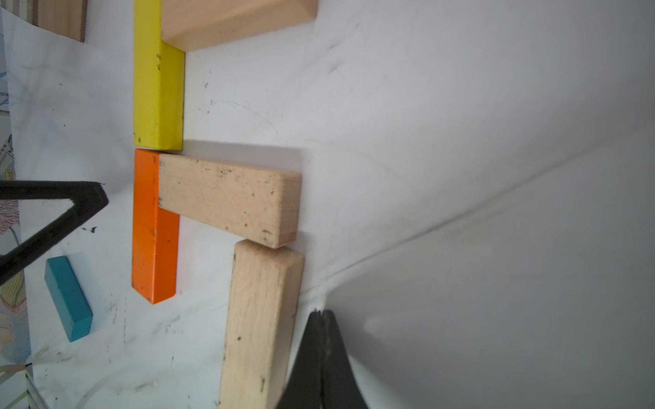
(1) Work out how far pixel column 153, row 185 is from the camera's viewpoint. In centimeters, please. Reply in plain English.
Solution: Relative to the camera, pixel column 153, row 185 sits at a depth of 12.9 cm.
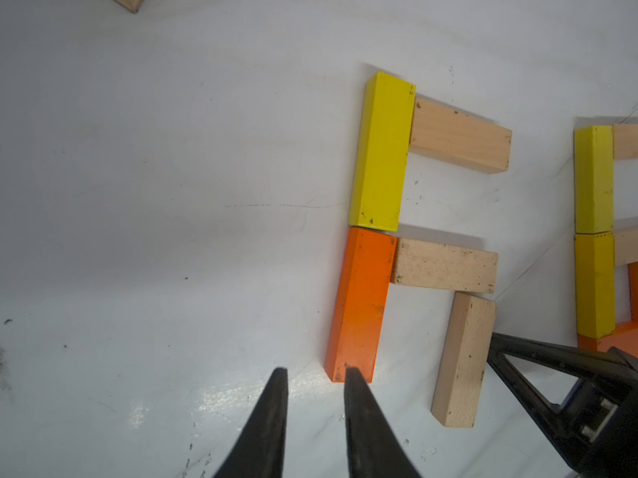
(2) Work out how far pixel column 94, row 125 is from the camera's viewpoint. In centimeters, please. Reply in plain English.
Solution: Relative to the camera, pixel column 94, row 125 sits at a depth of 12.8 cm.
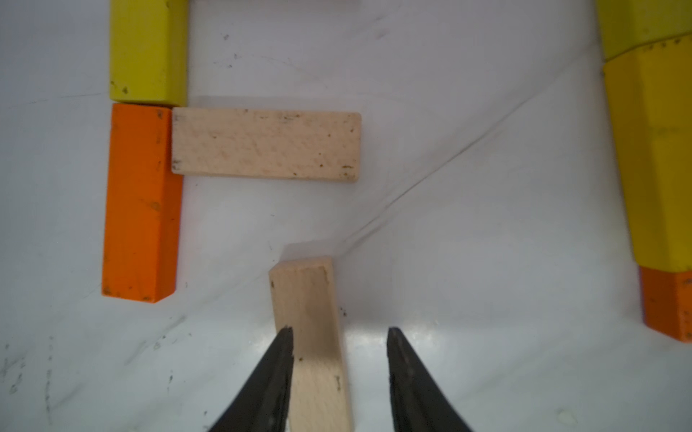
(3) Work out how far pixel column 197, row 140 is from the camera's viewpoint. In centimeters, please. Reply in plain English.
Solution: Relative to the camera, pixel column 197, row 140 sits at a depth of 11.3 cm.
